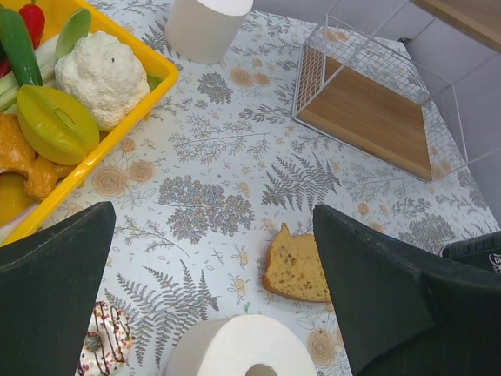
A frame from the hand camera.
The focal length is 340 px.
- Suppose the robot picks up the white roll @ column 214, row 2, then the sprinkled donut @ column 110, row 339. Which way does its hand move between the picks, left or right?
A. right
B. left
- B. left
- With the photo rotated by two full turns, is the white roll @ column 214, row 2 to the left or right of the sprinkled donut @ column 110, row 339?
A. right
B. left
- A. right
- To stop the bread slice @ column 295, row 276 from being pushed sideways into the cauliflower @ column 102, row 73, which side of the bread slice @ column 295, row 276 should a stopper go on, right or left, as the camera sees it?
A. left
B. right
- A. left
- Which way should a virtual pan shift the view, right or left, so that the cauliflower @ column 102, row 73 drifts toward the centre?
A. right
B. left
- B. left
